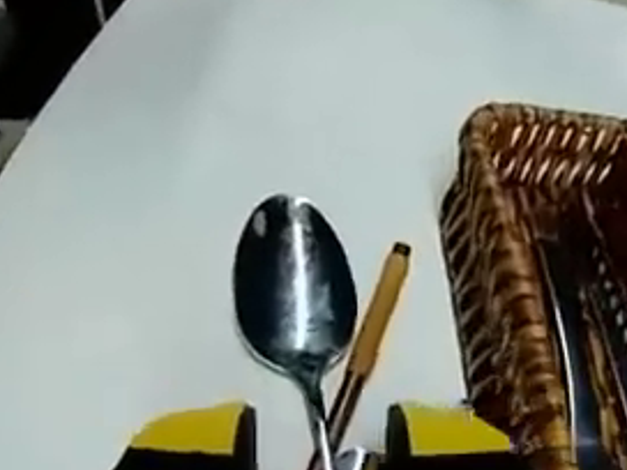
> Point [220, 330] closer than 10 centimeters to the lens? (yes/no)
no
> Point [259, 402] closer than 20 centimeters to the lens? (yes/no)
yes
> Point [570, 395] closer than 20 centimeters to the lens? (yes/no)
yes
